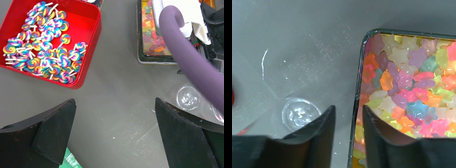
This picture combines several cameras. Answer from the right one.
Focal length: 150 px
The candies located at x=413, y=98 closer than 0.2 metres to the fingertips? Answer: yes
